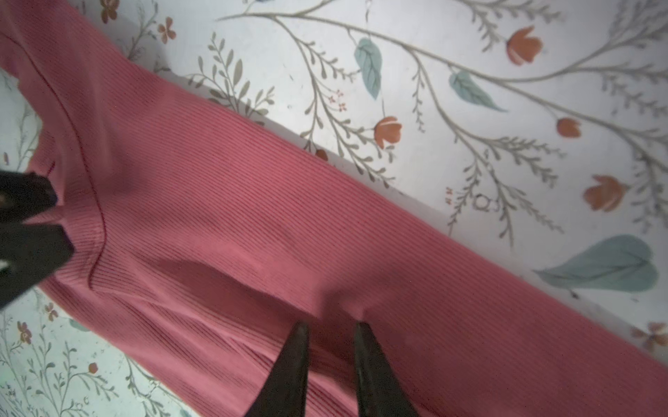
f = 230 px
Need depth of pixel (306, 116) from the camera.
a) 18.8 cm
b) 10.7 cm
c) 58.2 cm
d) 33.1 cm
b) 10.7 cm

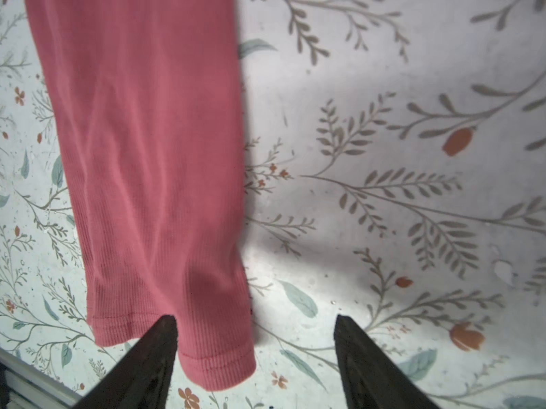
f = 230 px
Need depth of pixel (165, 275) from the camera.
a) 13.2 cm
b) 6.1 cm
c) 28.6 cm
a) 13.2 cm

